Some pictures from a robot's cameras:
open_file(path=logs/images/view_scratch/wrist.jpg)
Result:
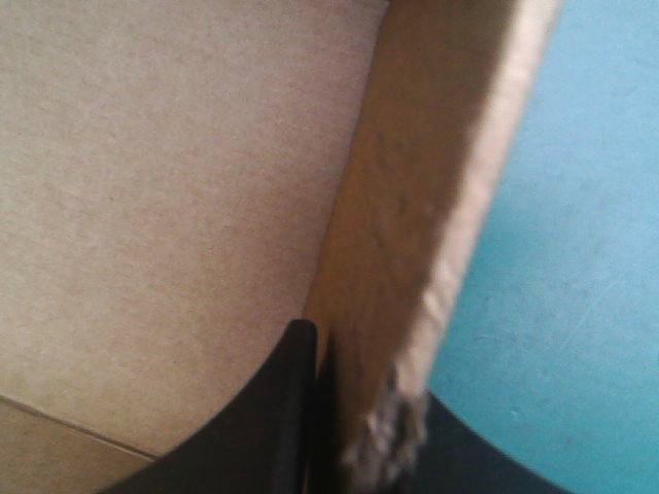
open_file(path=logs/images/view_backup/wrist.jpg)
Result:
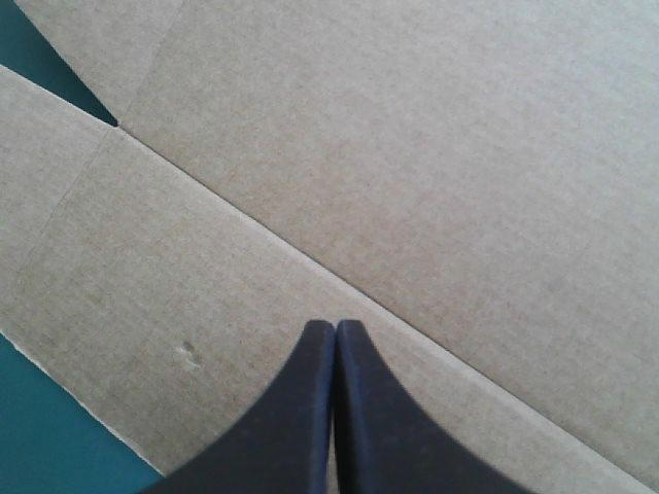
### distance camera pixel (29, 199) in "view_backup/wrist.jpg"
22.5 cm

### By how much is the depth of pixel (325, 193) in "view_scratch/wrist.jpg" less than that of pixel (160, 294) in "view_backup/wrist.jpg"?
6.3 cm

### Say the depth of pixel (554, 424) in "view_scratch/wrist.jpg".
16.4 cm

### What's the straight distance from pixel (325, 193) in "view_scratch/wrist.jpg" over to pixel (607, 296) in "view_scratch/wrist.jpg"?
8.9 cm

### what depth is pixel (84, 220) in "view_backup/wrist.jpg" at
22.2 cm

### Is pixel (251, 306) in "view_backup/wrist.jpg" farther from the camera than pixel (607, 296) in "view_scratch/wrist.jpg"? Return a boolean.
True

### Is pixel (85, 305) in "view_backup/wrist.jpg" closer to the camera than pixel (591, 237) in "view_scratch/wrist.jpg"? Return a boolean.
False

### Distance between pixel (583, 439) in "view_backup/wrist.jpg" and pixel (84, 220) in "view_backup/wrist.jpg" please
21.9 cm

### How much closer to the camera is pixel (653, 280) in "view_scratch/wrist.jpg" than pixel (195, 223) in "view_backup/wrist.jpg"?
7.1 cm

